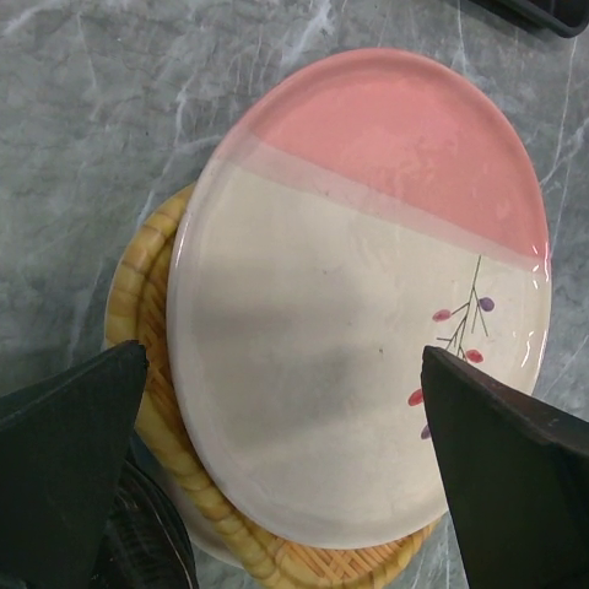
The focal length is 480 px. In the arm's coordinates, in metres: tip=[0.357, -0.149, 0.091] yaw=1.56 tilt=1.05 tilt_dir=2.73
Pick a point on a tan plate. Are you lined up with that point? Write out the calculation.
Tan plate: pixel (280, 563)
Going straight down, the gripper lands at: (244, 349)
Offset right in the image: about 0.024 m
Offset up in the image: about -0.088 m
Image right, in the arm's axes = (cos(yaw), sin(yaw)) = (cos(1.56), sin(1.56)) = (0.011, 1.000)
Image up, in the arm's axes = (-sin(yaw), cos(yaw)) = (-1.000, 0.011)
Move = offset right * image right + offset up * image up = 0.024 * (0.011, 1.000) + (-0.088) * (-1.000, 0.011) = (0.088, 0.023) m
Goal = tip + move = (0.357, -0.149) + (0.088, 0.023) = (0.445, -0.126) m
Distance to move = sqrt(0.088^2 + 0.023^2) = 0.091 m
Lined up (within 0.02 m)? 0.091 >= 0.02, so no
